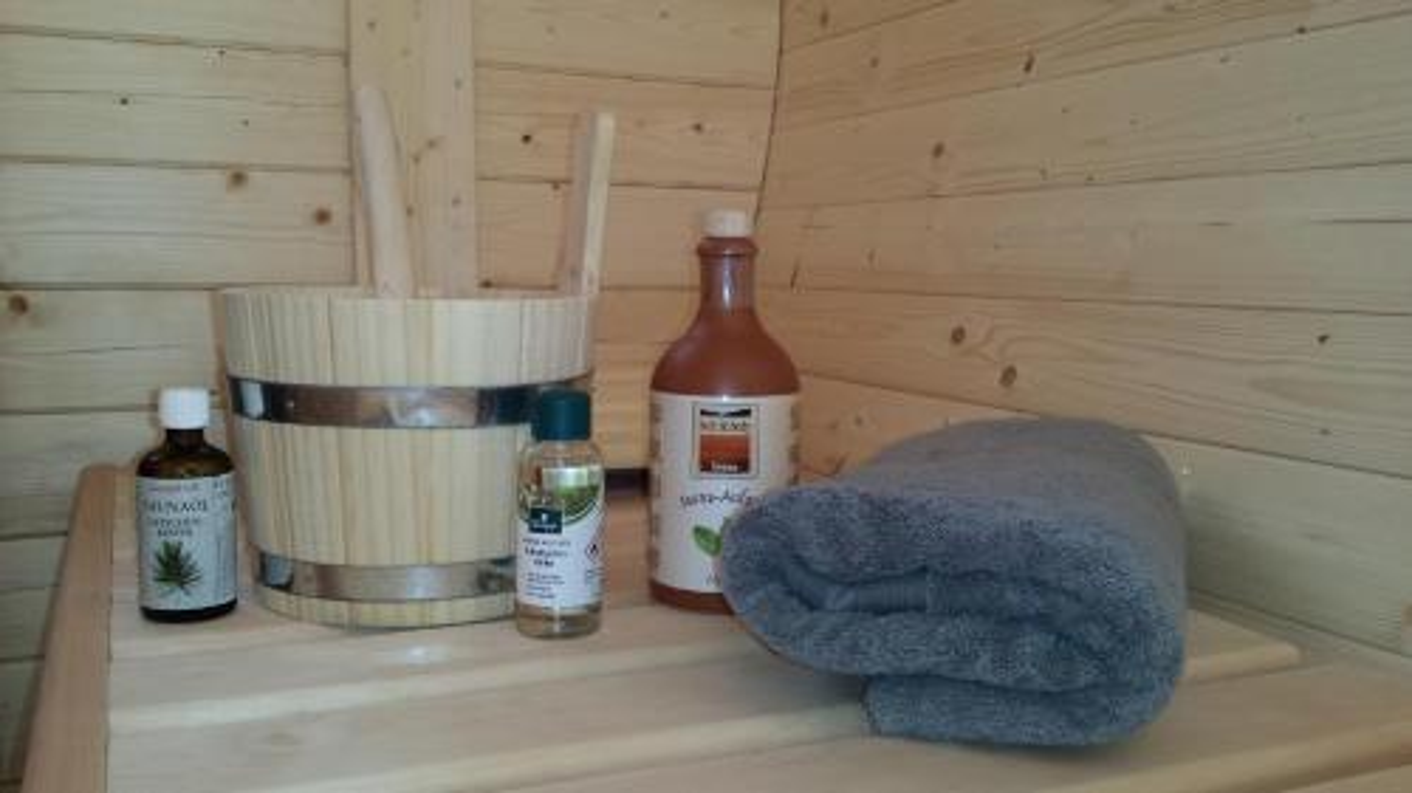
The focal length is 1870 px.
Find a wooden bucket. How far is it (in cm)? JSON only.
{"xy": [391, 444], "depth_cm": 118.3}
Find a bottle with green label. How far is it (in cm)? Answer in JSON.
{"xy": [560, 523], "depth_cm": 118.0}
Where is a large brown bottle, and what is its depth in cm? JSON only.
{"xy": [715, 421], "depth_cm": 125.2}
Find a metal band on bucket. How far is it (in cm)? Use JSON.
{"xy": [388, 404], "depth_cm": 118.1}
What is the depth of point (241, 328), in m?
1.213
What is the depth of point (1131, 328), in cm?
137.7
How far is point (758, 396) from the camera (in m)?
1.256
